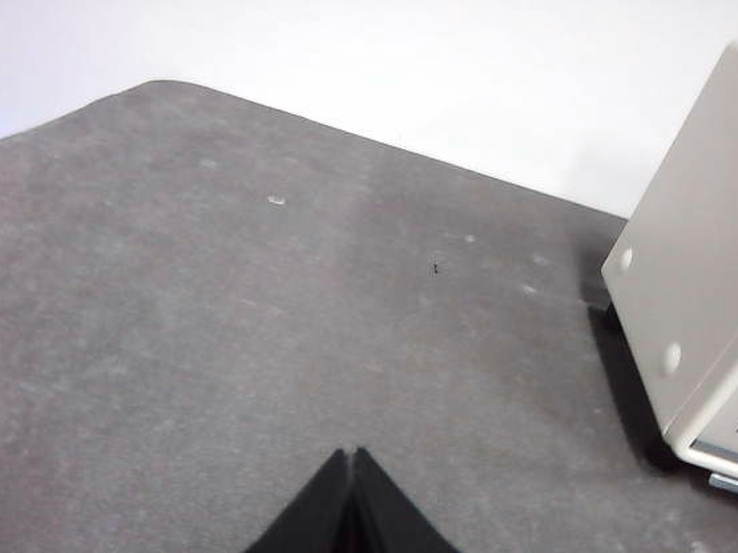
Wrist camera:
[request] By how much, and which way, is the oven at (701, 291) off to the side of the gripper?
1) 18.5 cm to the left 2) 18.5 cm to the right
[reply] 2
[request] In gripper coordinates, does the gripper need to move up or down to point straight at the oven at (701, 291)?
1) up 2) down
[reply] 2
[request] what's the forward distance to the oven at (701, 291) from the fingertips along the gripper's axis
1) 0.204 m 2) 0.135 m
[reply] 1
